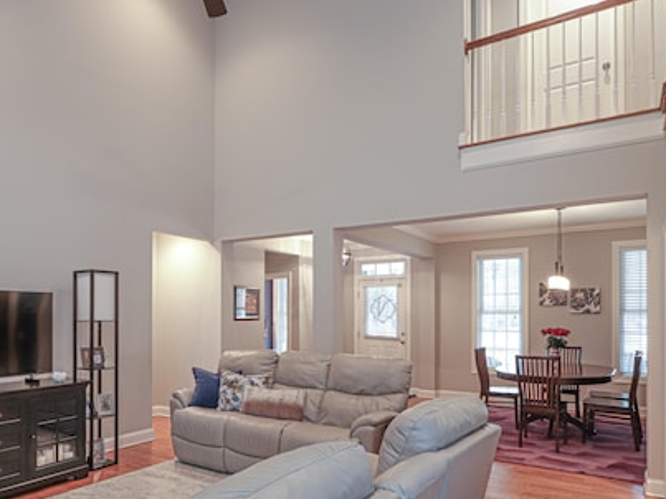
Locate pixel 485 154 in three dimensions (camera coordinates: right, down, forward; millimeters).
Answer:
(1303, -811, 4851)

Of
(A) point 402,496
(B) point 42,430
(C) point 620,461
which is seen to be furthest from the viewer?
(C) point 620,461

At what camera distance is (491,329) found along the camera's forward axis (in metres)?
8.24

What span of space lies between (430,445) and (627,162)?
333 centimetres

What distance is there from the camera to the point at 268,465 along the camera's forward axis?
125 centimetres

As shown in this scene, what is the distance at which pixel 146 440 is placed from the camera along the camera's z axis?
5182mm

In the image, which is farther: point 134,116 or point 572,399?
point 572,399

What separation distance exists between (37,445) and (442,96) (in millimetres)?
4536

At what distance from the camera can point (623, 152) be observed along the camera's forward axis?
4.30 metres

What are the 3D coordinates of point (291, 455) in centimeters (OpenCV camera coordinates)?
(-11, 53, 132)

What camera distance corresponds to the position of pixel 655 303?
414cm

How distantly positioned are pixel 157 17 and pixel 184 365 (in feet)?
13.2

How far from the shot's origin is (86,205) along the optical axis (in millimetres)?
4859

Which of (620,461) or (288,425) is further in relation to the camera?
(620,461)

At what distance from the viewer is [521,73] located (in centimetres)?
522

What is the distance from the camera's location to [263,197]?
6.01 m

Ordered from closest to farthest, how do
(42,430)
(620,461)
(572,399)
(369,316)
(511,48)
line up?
(42,430)
(620,461)
(511,48)
(572,399)
(369,316)

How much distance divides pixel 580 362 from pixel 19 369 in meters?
6.40

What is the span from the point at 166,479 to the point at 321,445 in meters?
3.15

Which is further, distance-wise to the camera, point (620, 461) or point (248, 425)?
point (620, 461)

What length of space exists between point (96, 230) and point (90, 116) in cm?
108

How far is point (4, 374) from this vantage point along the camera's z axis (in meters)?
3.87

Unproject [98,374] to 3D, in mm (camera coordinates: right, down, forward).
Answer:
(-2207, 1173, 4735)
